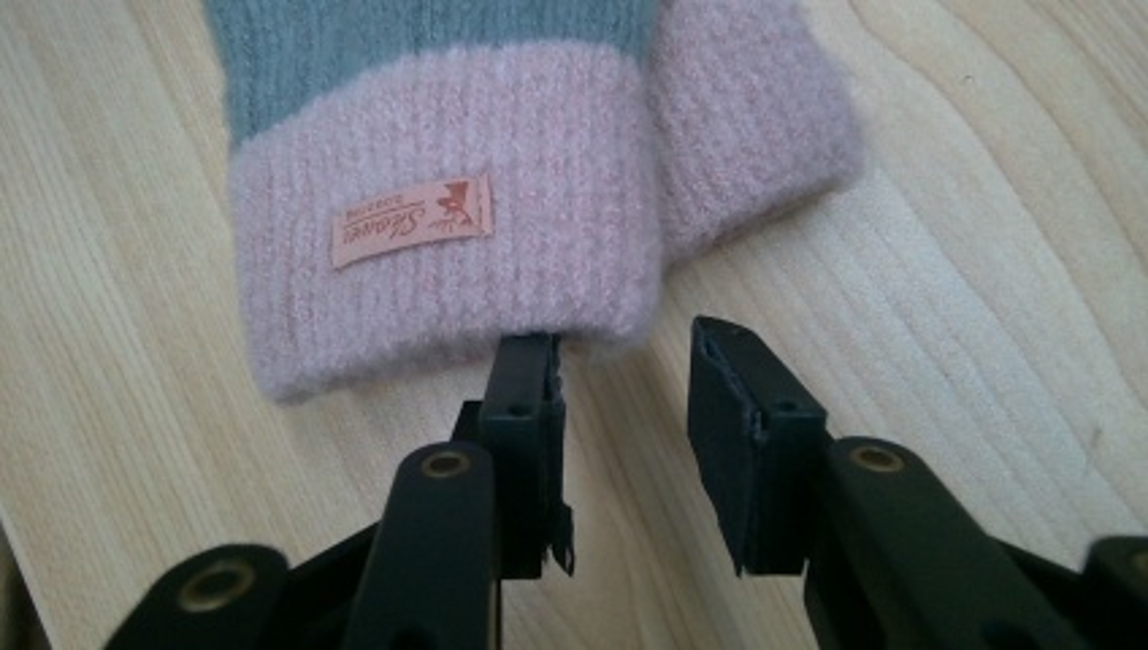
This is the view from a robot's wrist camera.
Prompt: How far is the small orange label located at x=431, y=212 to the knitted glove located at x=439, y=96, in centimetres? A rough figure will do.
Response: About 2 cm.

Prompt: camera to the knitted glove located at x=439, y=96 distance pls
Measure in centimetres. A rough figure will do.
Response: About 11 cm.

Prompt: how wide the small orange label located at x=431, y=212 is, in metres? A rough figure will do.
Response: About 0.01 m.

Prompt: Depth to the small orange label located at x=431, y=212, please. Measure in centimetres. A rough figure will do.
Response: About 11 cm.

